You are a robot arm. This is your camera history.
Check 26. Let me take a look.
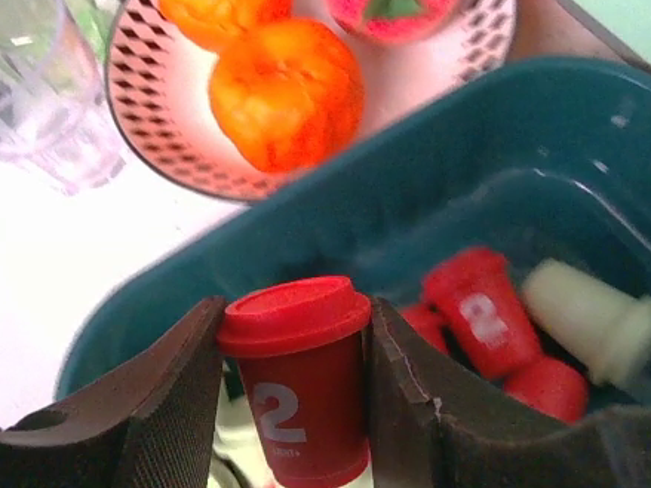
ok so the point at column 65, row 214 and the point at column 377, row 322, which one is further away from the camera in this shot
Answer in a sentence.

The point at column 65, row 214 is the more distant one.

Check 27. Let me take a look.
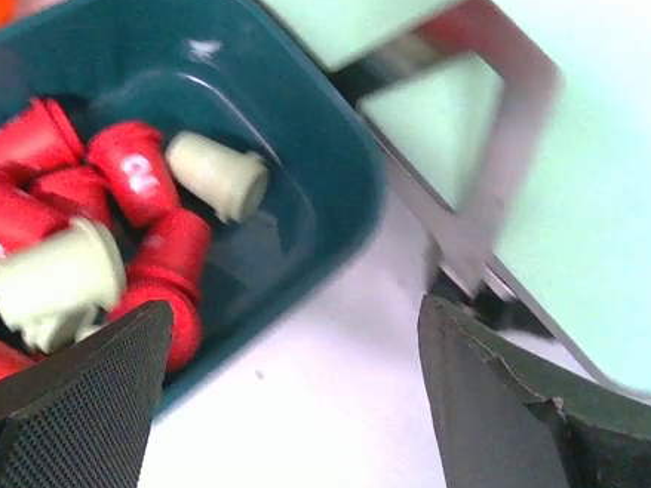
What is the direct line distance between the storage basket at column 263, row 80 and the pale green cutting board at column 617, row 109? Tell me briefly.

Just about 15.6 centimetres.

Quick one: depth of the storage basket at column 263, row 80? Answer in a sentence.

The storage basket at column 263, row 80 sits about 28.5 centimetres away.

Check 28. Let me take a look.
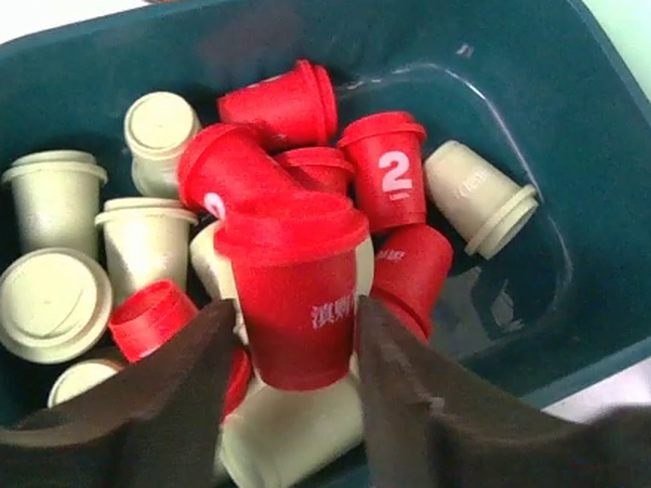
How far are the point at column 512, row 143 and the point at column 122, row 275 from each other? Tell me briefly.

Estimated: 17.7 centimetres.

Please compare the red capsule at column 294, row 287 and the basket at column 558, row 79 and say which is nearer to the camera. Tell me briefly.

The red capsule, I think.

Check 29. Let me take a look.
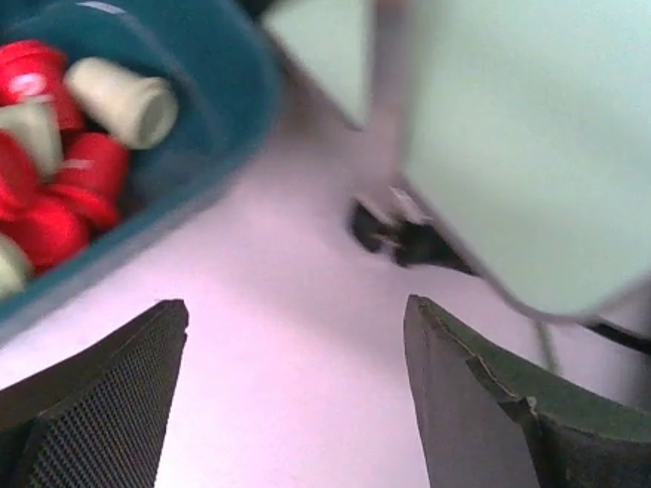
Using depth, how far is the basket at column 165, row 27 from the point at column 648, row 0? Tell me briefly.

Just about 21.3 centimetres.

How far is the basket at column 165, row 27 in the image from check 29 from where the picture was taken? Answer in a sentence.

It's 29.1 centimetres away.

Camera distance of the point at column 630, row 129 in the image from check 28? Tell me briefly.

Maybe 21.7 centimetres.

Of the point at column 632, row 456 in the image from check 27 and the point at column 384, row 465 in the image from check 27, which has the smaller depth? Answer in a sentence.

The point at column 632, row 456 in the image from check 27 is nearer the lens.

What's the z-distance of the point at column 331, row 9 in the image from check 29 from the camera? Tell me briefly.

Close to 24.8 centimetres.

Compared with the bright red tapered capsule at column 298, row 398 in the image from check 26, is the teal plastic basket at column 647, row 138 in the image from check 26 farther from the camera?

Yep.

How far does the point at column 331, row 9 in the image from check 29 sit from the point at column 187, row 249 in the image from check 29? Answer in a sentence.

It's about 12.6 centimetres.

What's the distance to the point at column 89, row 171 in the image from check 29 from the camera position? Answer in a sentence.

The point at column 89, row 171 in the image from check 29 sits about 24.9 centimetres away.

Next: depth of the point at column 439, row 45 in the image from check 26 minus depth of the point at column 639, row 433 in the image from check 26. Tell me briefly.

25.5 centimetres farther.

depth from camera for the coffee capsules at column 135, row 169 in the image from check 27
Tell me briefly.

About 25.8 centimetres from the camera.

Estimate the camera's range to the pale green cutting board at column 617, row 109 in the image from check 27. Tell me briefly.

22.9 centimetres or so.

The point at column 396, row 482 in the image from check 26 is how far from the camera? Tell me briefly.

9.5 centimetres, roughly.

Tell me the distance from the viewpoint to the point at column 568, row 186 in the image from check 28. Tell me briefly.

Depth: 24.9 centimetres.

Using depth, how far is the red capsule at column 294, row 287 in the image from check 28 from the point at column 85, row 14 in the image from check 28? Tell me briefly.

roughly 20.1 centimetres

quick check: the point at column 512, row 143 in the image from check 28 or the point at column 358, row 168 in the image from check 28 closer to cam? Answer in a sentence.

The point at column 358, row 168 in the image from check 28 is nearer.

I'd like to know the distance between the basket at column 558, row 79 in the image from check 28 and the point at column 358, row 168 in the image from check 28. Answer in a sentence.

That's roughly 8.9 centimetres.

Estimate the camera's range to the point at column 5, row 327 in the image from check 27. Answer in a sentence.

It's about 23.5 centimetres away.

